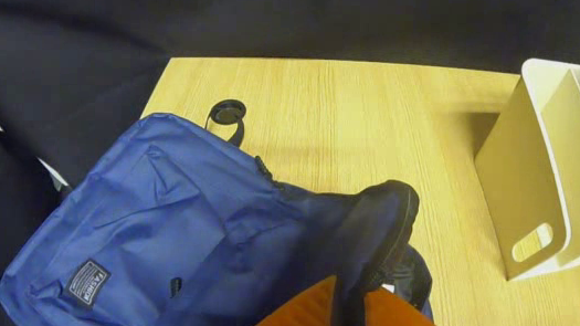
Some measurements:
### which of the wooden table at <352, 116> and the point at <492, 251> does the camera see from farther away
the wooden table at <352, 116>

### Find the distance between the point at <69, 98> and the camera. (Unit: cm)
about 58.1 cm

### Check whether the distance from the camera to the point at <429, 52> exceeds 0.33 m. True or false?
true

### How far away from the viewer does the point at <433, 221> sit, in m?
about 0.422 m

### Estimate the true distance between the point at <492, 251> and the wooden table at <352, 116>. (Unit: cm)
about 30.7 cm

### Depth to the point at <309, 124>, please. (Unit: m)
about 0.531 m

